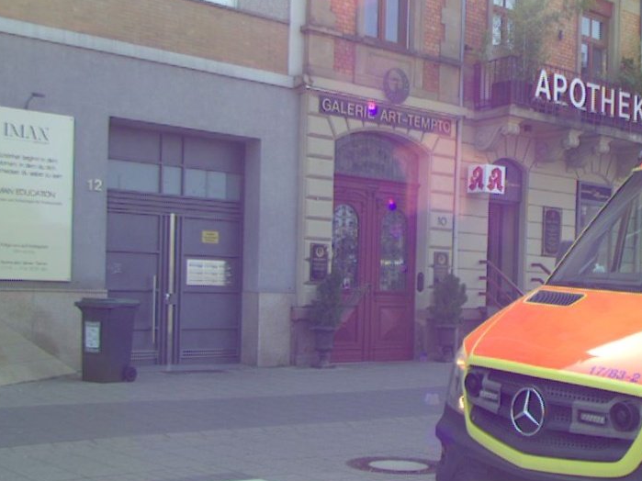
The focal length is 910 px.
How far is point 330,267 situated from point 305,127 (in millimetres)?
2273

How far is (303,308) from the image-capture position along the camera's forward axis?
15.0 meters

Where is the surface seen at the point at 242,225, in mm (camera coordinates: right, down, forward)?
(-1266, -234, 15267)

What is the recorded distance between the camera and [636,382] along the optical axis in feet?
11.7

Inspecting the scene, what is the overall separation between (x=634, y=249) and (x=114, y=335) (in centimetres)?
862

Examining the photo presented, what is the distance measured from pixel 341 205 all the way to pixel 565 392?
1211cm

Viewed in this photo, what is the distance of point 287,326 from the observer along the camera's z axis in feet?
49.4

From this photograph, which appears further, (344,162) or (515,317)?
(344,162)

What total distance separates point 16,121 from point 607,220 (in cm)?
953

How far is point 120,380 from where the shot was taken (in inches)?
465

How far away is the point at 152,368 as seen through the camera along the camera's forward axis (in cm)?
1370

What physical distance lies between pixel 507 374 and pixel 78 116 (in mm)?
10291

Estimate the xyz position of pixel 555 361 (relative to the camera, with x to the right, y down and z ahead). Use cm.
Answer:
(102, 50, 386)

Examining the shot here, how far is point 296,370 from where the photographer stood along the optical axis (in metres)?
13.9

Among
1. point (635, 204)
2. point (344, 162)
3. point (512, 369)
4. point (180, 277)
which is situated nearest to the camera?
point (512, 369)

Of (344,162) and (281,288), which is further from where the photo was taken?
(344,162)

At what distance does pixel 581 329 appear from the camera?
403 centimetres

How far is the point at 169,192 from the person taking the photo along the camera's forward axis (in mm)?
14581

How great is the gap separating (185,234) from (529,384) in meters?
11.2

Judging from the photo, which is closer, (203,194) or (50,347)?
(50,347)

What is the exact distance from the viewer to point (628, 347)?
3.73 metres

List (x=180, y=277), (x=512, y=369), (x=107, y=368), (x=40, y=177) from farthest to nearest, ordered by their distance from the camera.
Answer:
(x=180, y=277), (x=40, y=177), (x=107, y=368), (x=512, y=369)

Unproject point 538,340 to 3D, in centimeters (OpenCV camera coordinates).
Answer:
(101, 44, 411)
